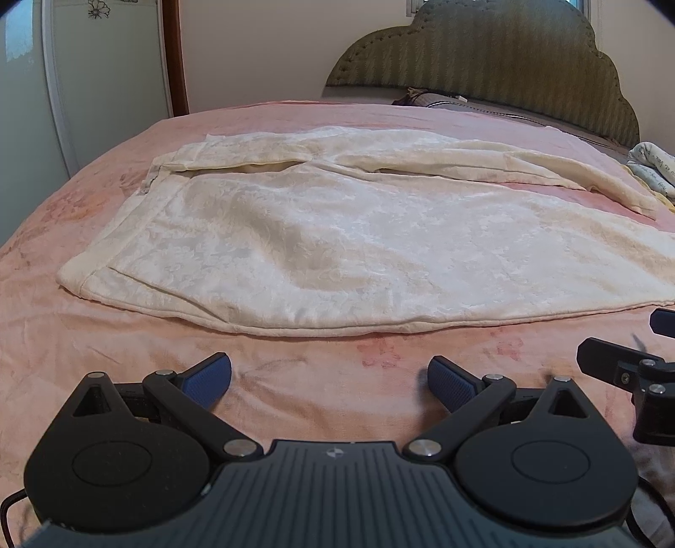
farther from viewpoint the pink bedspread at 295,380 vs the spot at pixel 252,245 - the spot at pixel 252,245
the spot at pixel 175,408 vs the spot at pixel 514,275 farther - the spot at pixel 514,275
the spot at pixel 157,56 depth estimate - 104 cm
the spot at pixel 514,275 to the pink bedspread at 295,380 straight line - 17 cm
